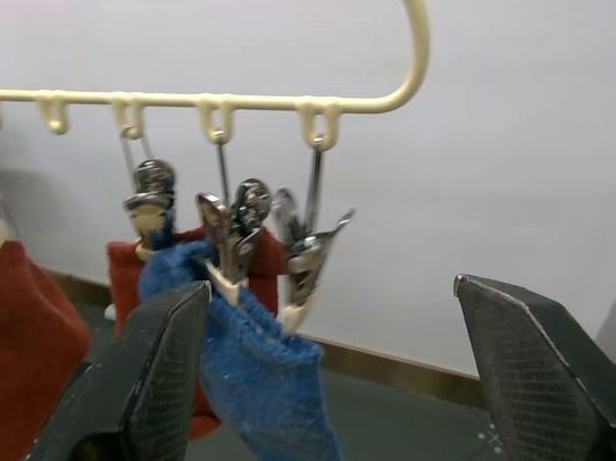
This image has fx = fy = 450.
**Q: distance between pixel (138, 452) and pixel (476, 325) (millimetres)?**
Approx. 70 millimetres.

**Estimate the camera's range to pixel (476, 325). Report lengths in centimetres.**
Approx. 9.5 centimetres.

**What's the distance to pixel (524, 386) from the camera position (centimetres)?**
Approx. 7.6 centimetres.

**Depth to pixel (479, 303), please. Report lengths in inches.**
Approx. 3.7 inches.

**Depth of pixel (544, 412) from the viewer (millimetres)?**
Approx. 71 millimetres.

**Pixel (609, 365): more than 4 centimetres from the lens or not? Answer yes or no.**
Yes.

